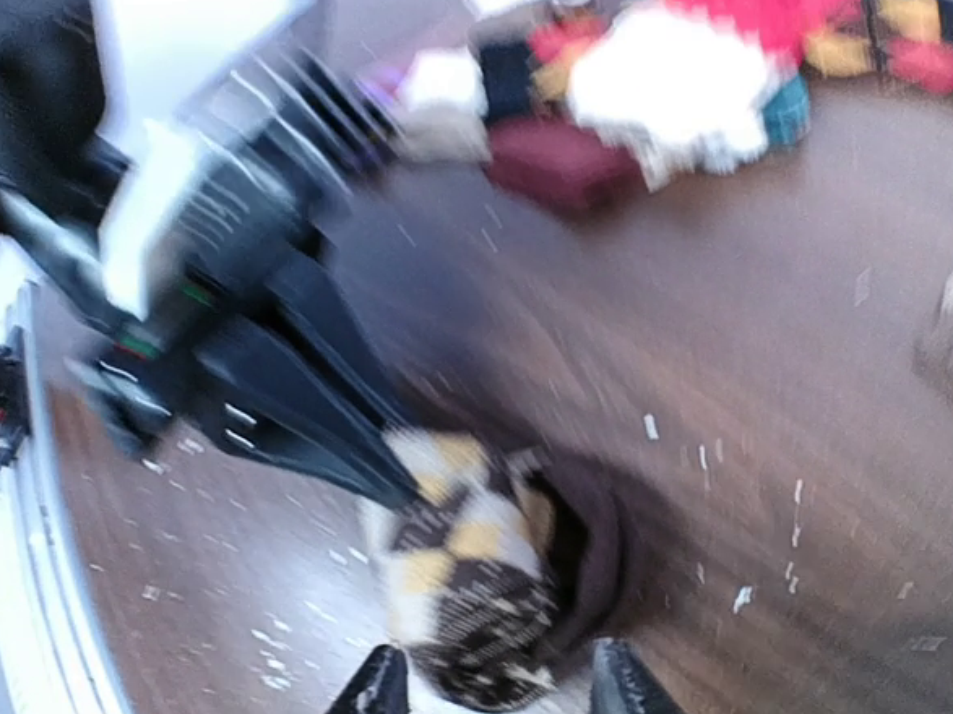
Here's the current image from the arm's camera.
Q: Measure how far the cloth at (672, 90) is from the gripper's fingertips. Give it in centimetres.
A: around 23.0 centimetres
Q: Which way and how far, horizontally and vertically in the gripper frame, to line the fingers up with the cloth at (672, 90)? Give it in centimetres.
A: right: 7.8 centimetres; up: 11.8 centimetres
